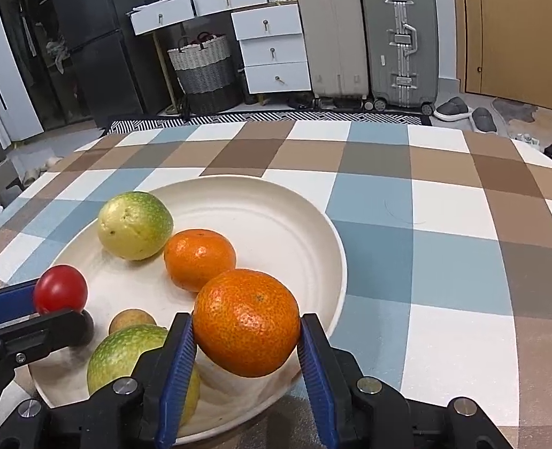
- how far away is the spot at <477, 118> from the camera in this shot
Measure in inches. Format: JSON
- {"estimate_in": 56.2}
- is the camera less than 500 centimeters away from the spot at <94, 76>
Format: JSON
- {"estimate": true}
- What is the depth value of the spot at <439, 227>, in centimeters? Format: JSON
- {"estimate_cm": 23.2}
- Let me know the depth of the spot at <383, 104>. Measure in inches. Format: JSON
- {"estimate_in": 67.4}
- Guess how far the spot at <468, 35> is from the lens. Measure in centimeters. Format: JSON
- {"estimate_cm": 172.1}
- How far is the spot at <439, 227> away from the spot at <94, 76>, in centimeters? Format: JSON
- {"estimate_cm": 260.6}
